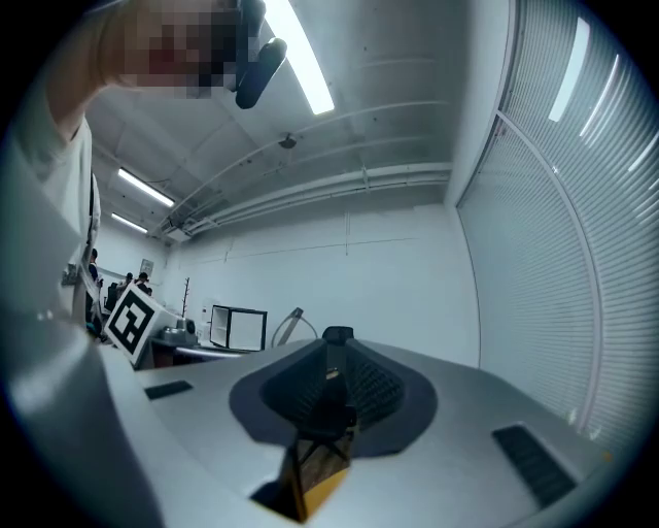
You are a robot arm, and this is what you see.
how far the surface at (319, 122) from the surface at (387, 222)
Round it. 1.4 m
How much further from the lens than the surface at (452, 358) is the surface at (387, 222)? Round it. 0.8 m
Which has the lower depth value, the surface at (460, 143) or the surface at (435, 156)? the surface at (460, 143)
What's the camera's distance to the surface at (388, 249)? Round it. 1.9 m
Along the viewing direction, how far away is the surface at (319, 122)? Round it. 1.3 m
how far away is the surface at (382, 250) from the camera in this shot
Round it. 1.9 m
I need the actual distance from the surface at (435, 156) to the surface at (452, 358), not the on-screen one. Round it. 2.5 m
